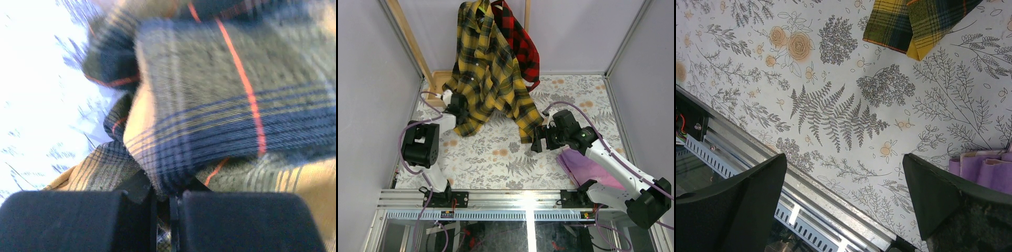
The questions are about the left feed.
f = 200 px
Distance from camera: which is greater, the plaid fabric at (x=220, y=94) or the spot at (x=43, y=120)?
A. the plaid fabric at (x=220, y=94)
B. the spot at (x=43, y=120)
B
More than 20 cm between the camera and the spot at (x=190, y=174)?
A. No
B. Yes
A
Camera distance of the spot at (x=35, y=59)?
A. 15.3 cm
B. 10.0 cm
A
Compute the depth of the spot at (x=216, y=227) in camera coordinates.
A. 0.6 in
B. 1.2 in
B
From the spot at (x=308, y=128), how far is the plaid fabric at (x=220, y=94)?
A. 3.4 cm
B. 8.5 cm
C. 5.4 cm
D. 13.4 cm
A
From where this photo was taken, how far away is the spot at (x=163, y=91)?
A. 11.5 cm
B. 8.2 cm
B
